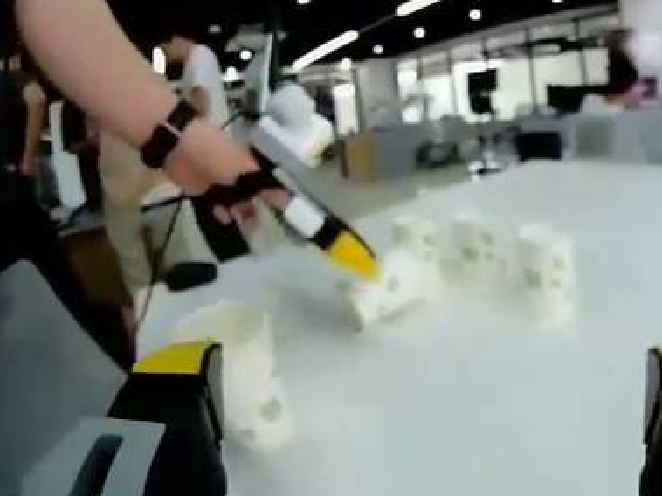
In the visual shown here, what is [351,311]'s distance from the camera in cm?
38.0

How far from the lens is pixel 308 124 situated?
1.141 feet

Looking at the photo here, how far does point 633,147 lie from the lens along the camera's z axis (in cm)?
79.4

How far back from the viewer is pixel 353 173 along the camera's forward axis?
18.524ft

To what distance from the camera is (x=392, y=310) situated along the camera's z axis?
38.7 cm

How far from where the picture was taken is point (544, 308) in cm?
30.6

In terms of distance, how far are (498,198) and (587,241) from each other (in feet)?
1.101

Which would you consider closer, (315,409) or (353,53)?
(315,409)

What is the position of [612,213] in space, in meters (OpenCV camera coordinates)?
(0.483, -0.044, 0.508)

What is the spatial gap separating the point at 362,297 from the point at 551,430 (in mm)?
216

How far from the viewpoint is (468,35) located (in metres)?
4.617

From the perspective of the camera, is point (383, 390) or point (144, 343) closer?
point (383, 390)

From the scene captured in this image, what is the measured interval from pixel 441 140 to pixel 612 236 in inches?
207.21

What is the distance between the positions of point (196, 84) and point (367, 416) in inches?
73.32

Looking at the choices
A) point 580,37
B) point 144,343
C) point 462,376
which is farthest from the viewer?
point 580,37

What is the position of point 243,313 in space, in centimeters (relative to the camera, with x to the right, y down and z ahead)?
(-6.5, 4.8, 26.3)

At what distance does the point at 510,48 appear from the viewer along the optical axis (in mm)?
4484

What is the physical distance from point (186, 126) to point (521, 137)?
475.5 centimetres

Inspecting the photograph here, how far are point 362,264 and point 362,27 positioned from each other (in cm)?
570.5

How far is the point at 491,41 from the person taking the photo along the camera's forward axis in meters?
4.548

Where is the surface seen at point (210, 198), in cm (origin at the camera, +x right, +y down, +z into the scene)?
(-12.3, -4.5, 35.9)

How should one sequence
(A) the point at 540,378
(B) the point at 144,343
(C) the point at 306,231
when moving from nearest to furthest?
(A) the point at 540,378
(C) the point at 306,231
(B) the point at 144,343

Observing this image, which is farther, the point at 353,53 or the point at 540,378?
the point at 353,53
